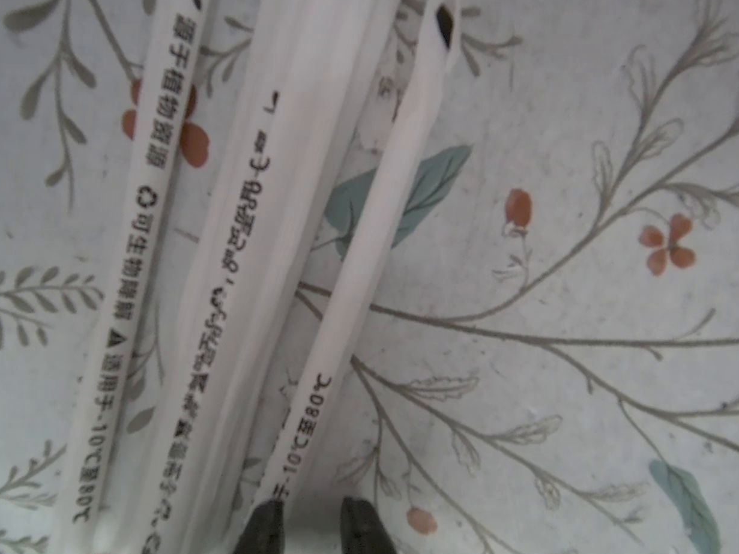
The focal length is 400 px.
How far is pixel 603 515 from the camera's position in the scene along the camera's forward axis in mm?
100

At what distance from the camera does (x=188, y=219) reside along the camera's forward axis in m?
0.081

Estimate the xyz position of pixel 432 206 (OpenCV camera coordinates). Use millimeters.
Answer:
(12, -14, 87)

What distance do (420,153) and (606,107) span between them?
37 millimetres

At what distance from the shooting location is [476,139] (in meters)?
0.085

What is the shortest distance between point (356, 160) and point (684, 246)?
71mm

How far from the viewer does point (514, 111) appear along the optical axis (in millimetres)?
85

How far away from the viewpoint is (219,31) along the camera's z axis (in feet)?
0.254

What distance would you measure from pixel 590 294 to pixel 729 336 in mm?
33

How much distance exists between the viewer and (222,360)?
0.084 meters

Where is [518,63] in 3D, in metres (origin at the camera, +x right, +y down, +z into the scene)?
(0.028, -0.039, 0.084)

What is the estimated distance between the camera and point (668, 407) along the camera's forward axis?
98 millimetres

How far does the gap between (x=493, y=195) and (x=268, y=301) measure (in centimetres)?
5.1

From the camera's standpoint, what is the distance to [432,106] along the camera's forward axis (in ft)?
0.275

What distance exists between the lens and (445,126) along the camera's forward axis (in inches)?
3.33

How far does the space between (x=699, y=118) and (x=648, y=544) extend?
90 millimetres

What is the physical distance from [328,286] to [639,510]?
89 millimetres

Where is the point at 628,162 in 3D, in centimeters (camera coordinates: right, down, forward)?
(5.1, -2.1, 8.8)
